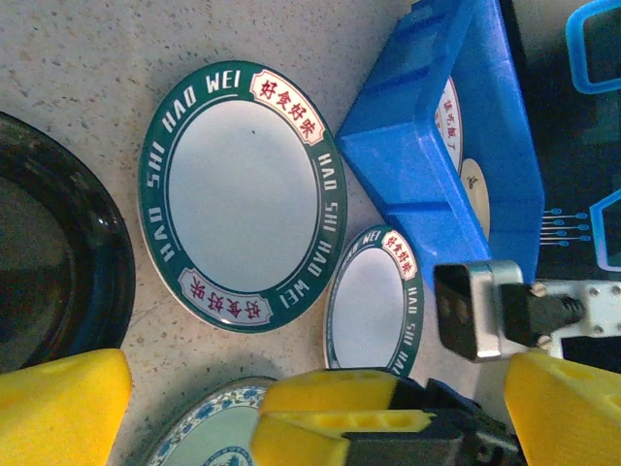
To centre the dark plate at pixel (68,274) by extending the frame, which side should I extend, left or right? -> left
To tow the dark plate at pixel (68,274) closer to the centre of the photo, which side of it should the rope be tied to, left or right? -> right
